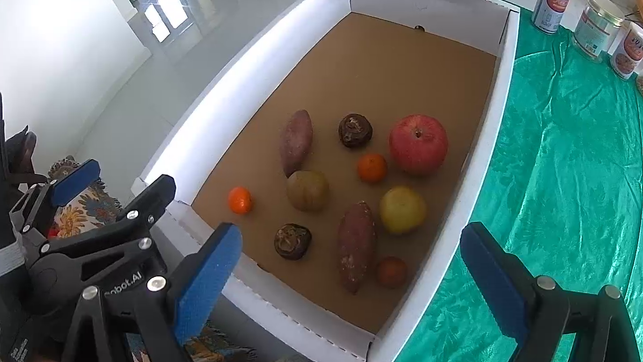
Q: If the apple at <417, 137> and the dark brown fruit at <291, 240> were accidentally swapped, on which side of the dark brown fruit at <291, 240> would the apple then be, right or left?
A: Left.
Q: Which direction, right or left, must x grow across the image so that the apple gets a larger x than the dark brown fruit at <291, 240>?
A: Right.
